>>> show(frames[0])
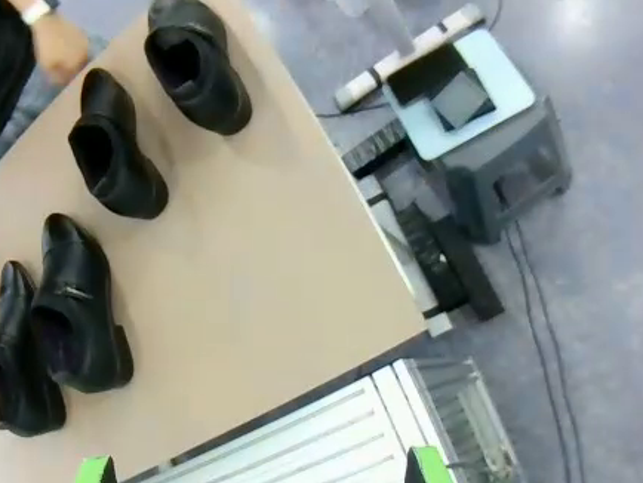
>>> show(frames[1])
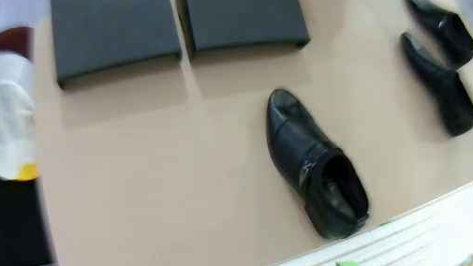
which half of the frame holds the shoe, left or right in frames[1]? right
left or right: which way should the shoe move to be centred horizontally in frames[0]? right
